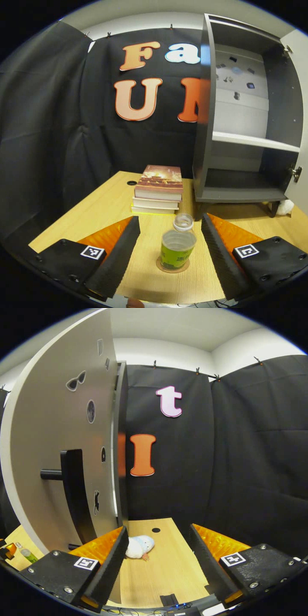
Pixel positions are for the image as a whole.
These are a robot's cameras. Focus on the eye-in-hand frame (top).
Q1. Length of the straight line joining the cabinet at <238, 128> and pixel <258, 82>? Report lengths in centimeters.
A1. The Euclidean distance from the cabinet at <238, 128> to pixel <258, 82> measures 34.5cm.

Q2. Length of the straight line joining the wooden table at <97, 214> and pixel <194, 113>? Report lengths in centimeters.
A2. The Euclidean distance from the wooden table at <97, 214> to pixel <194, 113> measures 78.7cm.

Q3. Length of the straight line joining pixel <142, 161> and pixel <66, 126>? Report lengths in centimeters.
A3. The Euclidean distance from pixel <142, 161> to pixel <66, 126> measures 60.7cm.

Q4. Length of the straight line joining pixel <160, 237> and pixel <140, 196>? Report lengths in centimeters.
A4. The Euclidean distance from pixel <160, 237> to pixel <140, 196> measures 18.9cm.

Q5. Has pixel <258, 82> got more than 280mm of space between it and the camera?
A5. yes

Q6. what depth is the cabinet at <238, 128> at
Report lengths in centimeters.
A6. The cabinet at <238, 128> has a depth from the camera of 57.7cm.

